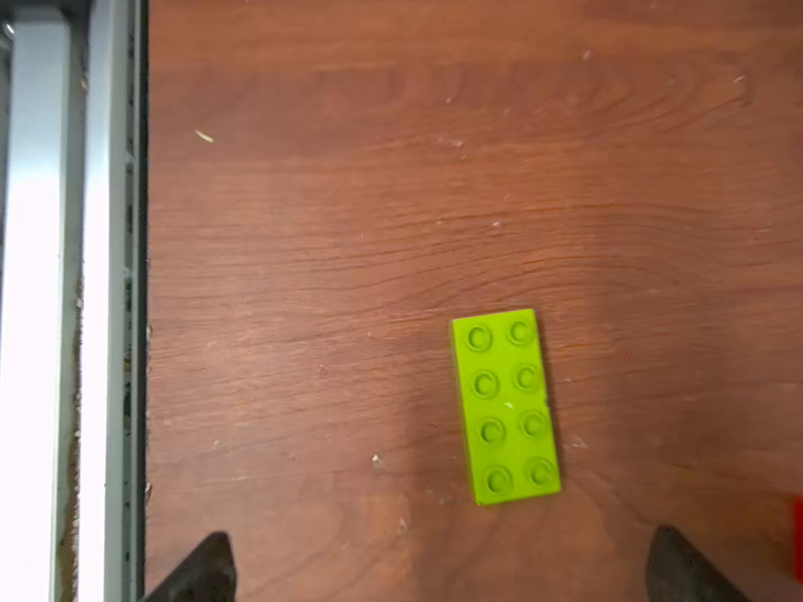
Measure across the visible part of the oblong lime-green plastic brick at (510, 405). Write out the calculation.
Real span ≈ 3.4 cm
Edge pixels: (463, 413), (547, 400)
Span in pixels = sqrt((547 - 463)^2 + (413 - 400)^2) = 85 px
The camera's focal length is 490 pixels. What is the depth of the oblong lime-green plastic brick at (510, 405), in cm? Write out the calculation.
Distance = focal length * real span / span in pixels = 490 * 3.4 / 85 = 19.6 cm
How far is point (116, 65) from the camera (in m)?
0.201
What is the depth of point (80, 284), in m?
0.192
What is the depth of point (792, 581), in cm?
20.3
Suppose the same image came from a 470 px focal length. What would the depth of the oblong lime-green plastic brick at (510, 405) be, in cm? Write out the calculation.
Distance = focal length * real span / span in pixels = 470 * 3.4 / 85 = 18.8 cm
